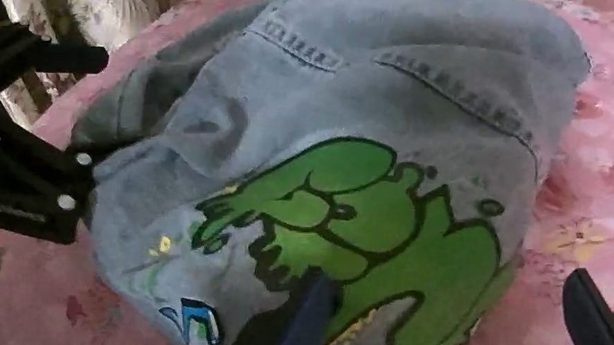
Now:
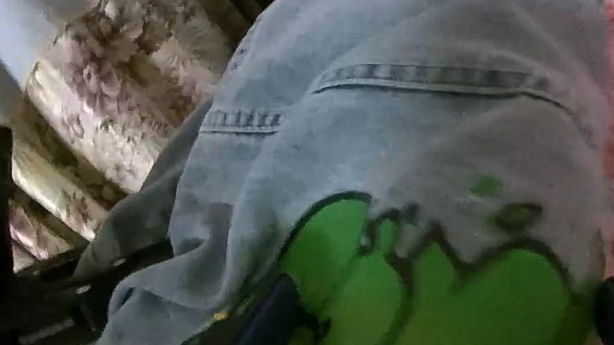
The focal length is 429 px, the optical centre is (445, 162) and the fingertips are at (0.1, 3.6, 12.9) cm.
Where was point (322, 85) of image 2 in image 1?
[384, 60]
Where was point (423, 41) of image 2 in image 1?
[465, 68]
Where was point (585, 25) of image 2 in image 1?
[562, 104]
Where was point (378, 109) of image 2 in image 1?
[417, 97]
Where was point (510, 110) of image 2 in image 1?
[505, 142]
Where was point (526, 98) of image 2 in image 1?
[516, 140]
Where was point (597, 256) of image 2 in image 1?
[515, 255]
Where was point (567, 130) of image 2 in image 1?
[530, 171]
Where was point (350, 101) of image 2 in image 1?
[400, 82]
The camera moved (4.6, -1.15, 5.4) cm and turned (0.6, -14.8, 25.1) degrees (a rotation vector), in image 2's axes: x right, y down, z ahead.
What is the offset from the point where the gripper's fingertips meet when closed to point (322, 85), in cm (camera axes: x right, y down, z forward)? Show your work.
In image 1: (384, 60)
Lens distortion: small
Corrected for the turn = (384, 60) rotated by (-0.6, 14.8, -25.1) degrees = (456, 77)
Parallax in x = 456 - 322 = 134 px
Pixels from centre = 456 - 445 = 11 px
Depth = (focal length · move right - pixels from centre · move ahead) / parallax = (429 · 4.6 - 11 · 5.4) / 134 = (1973.4 - 59.4) / 134 = 1914 / 134 = 14.3 cm
Right of the camera ≈ -4.3 cm
Down from the camera ≈ -2.7 cm
From the fingertips = (right, down, depth) - fingertips = (-4.3, -2.7, 14.3) - (0.1, 3.6, 12.9) = (-4.4, -6.3, 1.4) cm
If I closed now, would that point be between the fingertips? no
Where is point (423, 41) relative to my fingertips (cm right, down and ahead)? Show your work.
In image 1: (465, 68)
Lens distortion: small
Corrected for the turn = (465, 68) rotated by (-0.6, 14.8, -25.1) degrees = (533, 45)
Parallax in x = 533 - 423 = 110 px
Pixels from centre = 533 - 445 = 88 px
Depth = (focal length · move right - pixels from centre · move ahead) / parallax = (429 · 4.6 - 88 · 5.4) / 110 = (1973.4 - 475.2) / 110 = 1498.2 / 110 = 13.6 cm
Right of the camera ≈ -0.7 cm
Down from the camera ≈ -4.0 cm
From the fingertips = (right, down, depth) - fingertips = (-0.7, -4.0, 13.6) - (0.1, 3.6, 12.9) = (-0.8, -7.6, 0.7) cm
If I closed now, would that point be between the fingertips? no
